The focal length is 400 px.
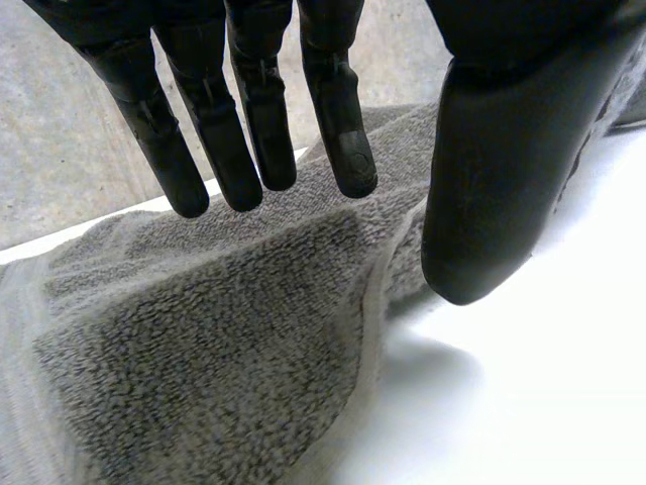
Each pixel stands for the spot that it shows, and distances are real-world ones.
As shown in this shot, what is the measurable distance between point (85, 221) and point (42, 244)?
0.067 metres

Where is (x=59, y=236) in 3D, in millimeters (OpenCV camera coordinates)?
(-351, -12, 520)

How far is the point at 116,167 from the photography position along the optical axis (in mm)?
575

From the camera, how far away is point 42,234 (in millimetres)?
530

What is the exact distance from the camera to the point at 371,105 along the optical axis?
856 millimetres

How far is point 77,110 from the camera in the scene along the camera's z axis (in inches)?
21.06

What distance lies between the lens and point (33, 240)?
0.521 meters

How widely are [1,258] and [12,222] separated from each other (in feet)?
0.182

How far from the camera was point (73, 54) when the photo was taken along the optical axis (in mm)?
524

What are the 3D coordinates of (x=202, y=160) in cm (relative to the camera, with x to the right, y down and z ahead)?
(-20.0, -14.1, 65.1)

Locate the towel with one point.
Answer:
[203, 345]

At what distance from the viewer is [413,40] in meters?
0.903

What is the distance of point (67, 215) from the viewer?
0.544m
